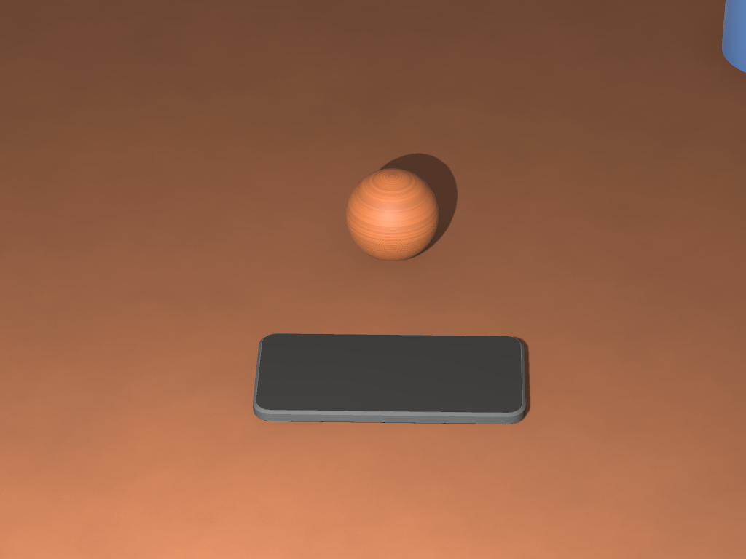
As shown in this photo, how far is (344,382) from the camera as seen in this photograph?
59.35 inches

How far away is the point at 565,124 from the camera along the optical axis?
68.53 inches

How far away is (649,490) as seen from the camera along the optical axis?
144.2 cm

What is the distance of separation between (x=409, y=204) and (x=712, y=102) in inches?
11.09

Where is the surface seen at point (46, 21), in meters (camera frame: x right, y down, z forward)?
(-0.228, -0.181, 1.853)

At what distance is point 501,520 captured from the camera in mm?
1423

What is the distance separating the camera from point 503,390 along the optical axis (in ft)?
4.923

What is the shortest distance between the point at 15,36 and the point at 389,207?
386 mm

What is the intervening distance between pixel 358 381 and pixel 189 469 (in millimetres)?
115

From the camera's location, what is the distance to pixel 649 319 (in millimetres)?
1568

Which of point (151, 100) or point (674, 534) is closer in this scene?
point (674, 534)

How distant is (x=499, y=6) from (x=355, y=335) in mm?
405

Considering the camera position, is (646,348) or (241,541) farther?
(646,348)

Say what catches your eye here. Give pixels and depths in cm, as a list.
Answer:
- phone (390, 378): 151.0 cm

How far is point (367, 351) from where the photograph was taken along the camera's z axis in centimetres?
153.0

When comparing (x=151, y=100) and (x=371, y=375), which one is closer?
(x=371, y=375)

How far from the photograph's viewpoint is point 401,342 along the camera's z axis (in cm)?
153.7

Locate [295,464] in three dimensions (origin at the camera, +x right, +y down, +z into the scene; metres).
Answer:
(-0.043, 0.102, 1.462)
